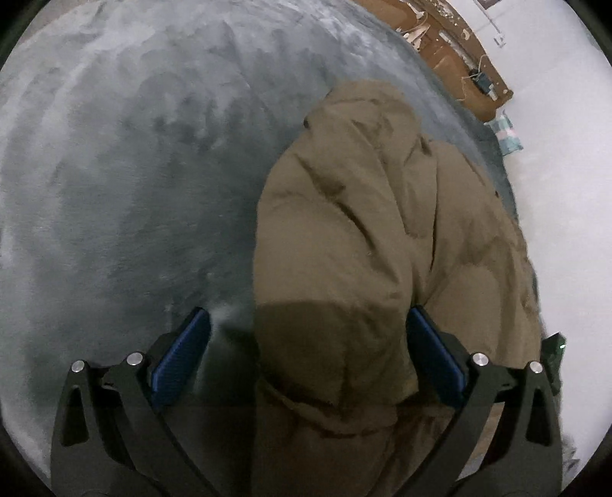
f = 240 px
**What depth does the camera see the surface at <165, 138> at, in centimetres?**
roughly 12.0 centimetres

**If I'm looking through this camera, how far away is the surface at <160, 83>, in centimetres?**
roughly 12.3 centimetres

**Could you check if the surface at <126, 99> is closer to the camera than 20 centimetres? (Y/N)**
Y

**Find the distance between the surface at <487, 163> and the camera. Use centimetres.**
roughly 84.0 centimetres

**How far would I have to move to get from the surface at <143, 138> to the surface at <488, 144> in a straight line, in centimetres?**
roughly 170.5 centimetres

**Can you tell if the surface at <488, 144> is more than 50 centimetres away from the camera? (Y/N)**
Y

